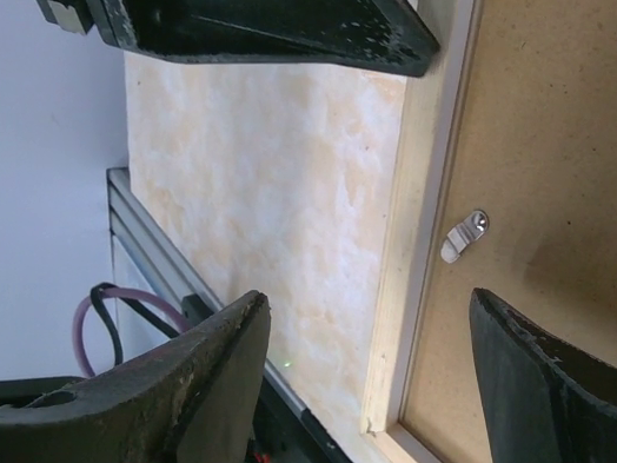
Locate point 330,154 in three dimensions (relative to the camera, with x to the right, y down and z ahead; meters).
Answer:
(0.011, -0.035, 0.233)

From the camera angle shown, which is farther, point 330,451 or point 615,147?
point 330,451

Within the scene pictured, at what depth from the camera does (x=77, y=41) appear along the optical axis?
48.2cm

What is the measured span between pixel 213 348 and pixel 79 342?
0.331m

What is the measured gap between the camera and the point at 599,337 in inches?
5.00

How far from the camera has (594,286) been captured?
12.6 centimetres

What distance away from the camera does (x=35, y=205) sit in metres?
0.533

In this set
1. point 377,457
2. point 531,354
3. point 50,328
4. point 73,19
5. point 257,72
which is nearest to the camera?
point 531,354

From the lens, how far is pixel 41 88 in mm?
487

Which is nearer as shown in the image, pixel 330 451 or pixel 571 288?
pixel 571 288

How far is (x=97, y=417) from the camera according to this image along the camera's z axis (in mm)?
65

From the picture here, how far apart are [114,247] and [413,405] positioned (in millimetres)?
468

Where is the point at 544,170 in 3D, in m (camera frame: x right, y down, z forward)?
(0.065, -0.017, 0.132)

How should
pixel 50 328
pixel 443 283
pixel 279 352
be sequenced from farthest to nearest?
pixel 50 328, pixel 279 352, pixel 443 283

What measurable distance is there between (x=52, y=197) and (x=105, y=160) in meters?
0.060

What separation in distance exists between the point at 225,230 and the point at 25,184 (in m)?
0.277

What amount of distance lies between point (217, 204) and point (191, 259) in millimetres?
77

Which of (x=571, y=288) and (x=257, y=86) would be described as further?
(x=257, y=86)

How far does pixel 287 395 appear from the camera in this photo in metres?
0.312

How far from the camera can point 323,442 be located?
11.32 inches

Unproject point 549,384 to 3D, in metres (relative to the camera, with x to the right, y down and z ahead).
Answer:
(0.039, 0.025, 0.079)

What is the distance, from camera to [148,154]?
443mm
